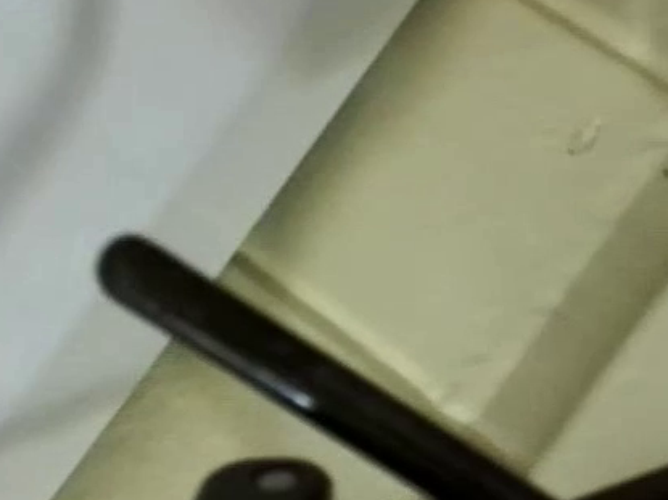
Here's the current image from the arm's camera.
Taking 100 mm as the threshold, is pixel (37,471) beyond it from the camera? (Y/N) Y
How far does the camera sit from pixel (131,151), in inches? 8.9 in
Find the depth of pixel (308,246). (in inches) 10.2 in
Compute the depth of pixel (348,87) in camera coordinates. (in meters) 0.248 m
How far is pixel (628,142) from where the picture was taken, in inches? 9.3 in
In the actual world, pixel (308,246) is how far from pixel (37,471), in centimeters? 7.0 cm
